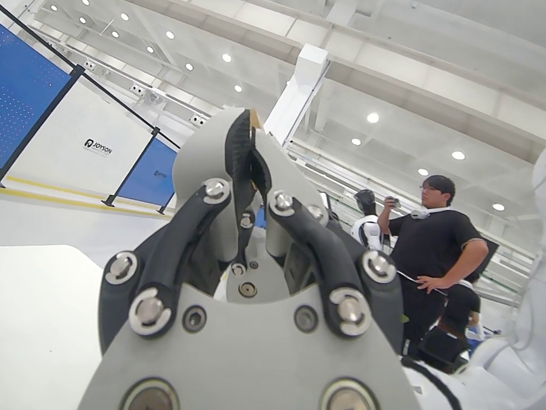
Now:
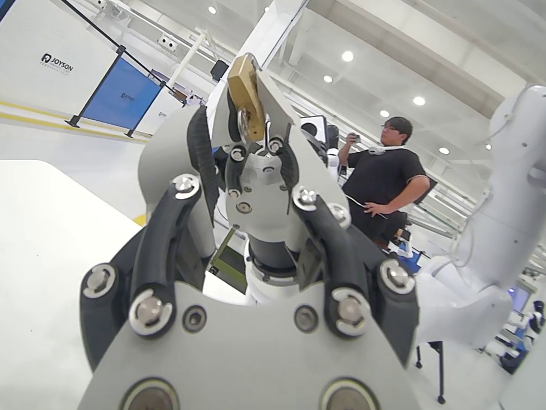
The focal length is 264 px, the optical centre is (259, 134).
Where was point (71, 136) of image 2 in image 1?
[106, 215]
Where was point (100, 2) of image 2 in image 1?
[140, 91]
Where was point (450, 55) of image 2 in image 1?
[480, 105]
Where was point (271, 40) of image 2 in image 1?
[294, 110]
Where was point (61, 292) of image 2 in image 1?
[69, 395]
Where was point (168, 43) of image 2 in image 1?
[199, 121]
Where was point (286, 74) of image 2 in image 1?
[313, 140]
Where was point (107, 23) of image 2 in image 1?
[145, 108]
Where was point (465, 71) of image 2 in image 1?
[500, 119]
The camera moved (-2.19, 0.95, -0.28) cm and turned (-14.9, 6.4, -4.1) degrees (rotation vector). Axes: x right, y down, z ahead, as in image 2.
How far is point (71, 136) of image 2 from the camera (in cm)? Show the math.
Match in image 1: (106, 215)
Lens distortion: small
Without the rotation = (106, 215) rotated by (14.9, -6.4, 4.1) degrees = (68, 135)
Disparity in x = 68 - 71 = -3 px, too small to triangulate
Estimated depth ≈ 274.7 cm
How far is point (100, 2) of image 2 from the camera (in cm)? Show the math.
Match in image 1: (140, 91)
Lens distortion: small
Without the rotation = (140, 91) rotated by (14.9, -6.4, 4.1) degrees = (96, -1)
Disparity in x = 96 - 100 = -4 px, too small to triangulate
Estimated depth ≈ 801.5 cm
